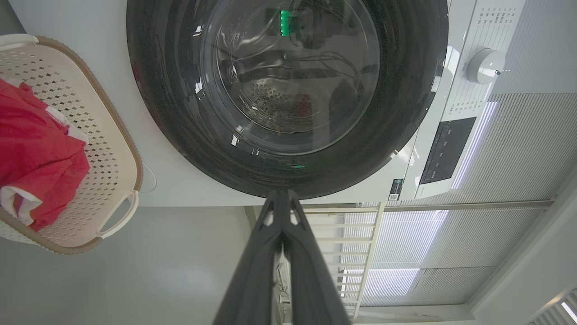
Operator: At what distance from the camera does the door at x=288, y=90 appear? Answer in a sentence.
Robot: The door at x=288, y=90 lies at roughly 41.7 centimeters from the camera.
Operator: What's the depth of the point at x=364, y=163 in this frame? Answer in a sentence.
Robot: Relative to the camera, the point at x=364, y=163 sits at a depth of 41.9 centimeters.
Operator: What's the camera's distance to the point at x=397, y=134? Answer in a sentence.
Robot: The point at x=397, y=134 sits 38.2 centimeters from the camera.
Operator: Tell me how far into the scene the point at x=170, y=239 sits, measured from the camera. Answer in a sentence.
Robot: The photo places the point at x=170, y=239 at a depth of 77.3 centimeters.
